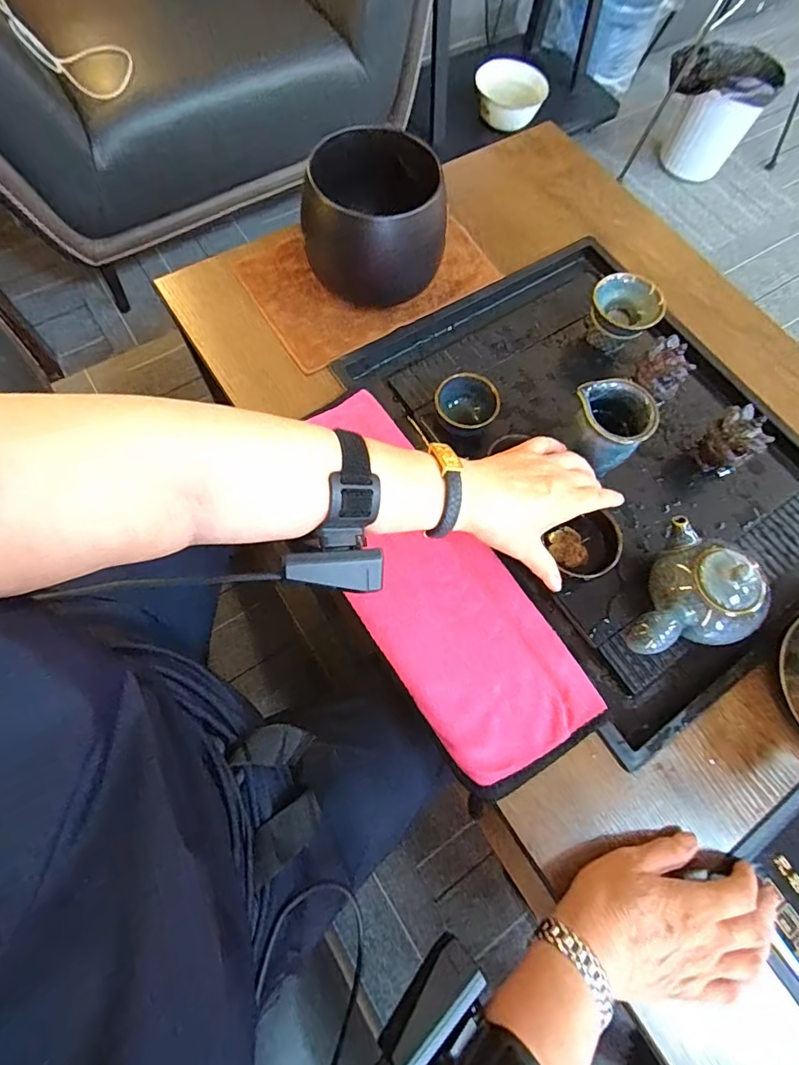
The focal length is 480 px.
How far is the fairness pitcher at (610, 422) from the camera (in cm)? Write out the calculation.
Opposite edges: (601, 380), (601, 478)
True span ≈ 9.7 cm
Span in pixels = 478 − 380 = 98 px
Distance from the camera = focal length × true span ÷ span in pixels = 480 × 9.7 ÷ 98 = 47.5 cm
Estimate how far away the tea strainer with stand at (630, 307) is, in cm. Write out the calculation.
Opposite edges: (616, 272), (616, 352)
True span ≈ 8.9 cm
Span in pixels = 352 − 272 = 80 px
Distance from the camera = focal length × true span ÷ span in pixels = 480 × 8.9 ÷ 80 = 53.4 cm
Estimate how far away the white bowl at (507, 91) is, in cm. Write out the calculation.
Opposite edges: (509, 57), (509, 134)
True span ≈ 21.1 cm
Span in pixels = 134 − 57 = 77 px
Distance from the camera = focal length × true span ÷ span in pixels = 480 × 21.1 ÷ 77 = 131.5 cm
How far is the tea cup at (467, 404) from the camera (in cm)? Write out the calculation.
Opposite edges: (434, 404), (501, 404)
True span ≈ 6.9 cm
Span in pixels = 501 − 434 = 67 px
Distance from the camera = focal length × true span ÷ span in pixels = 480 × 6.9 ÷ 67 = 49.4 cm
